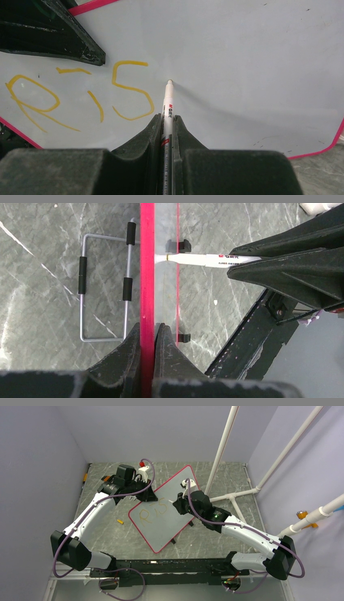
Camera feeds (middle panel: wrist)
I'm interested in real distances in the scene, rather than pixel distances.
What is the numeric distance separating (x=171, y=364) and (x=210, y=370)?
0.391 m

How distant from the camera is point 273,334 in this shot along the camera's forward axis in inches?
21.10

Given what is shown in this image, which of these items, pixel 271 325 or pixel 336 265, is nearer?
pixel 336 265

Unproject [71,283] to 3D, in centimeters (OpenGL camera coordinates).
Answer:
(-14.0, 2.3, -33.8)

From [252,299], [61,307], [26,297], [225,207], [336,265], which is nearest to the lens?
[336,265]

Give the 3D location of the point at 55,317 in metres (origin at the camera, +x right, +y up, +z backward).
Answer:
(-0.157, -0.023, -0.327)

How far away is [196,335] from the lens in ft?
1.450

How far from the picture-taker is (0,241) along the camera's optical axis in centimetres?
29.7

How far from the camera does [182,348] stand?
16.80 inches

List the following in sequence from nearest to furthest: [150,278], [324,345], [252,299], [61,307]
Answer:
1. [150,278]
2. [61,307]
3. [252,299]
4. [324,345]

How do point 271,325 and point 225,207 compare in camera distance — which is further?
point 271,325

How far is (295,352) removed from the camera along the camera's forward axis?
22.79 inches

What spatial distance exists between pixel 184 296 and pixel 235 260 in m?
0.247

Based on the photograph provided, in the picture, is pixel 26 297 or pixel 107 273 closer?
pixel 26 297

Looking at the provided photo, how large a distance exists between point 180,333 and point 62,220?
0.250 meters

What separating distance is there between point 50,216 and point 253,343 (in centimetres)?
42.9

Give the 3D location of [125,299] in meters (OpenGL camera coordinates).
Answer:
(-0.070, 0.001, -0.373)

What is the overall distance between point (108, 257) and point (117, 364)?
300 millimetres

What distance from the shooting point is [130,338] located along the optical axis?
0.116 m

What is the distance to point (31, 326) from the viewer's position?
1.025 feet

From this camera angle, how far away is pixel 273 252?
18.1 cm

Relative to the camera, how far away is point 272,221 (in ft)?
1.792

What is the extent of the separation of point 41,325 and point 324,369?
2.182 feet
